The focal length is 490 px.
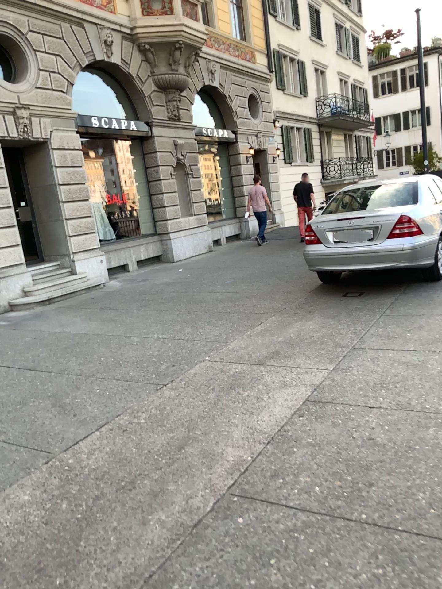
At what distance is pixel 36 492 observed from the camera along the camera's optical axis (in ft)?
8.95

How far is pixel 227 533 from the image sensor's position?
2.17m

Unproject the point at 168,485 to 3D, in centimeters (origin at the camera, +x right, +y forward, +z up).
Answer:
(-29, 261, -103)

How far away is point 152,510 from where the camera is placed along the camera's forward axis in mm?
2418

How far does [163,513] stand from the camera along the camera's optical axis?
7.82 ft

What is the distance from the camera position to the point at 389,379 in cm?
353

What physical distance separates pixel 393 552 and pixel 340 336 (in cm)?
290

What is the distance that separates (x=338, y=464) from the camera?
8.42 feet

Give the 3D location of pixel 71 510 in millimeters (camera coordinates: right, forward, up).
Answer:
(-776, 2523, -1125)

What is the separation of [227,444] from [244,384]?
966 mm

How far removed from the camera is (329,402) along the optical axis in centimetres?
331

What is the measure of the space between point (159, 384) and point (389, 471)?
2160 mm

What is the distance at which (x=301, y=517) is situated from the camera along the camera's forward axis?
7.23 ft

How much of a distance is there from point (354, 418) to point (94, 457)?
1623mm

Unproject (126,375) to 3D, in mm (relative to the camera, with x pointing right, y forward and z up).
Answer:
(-859, 4414, -743)

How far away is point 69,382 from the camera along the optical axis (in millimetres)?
4398
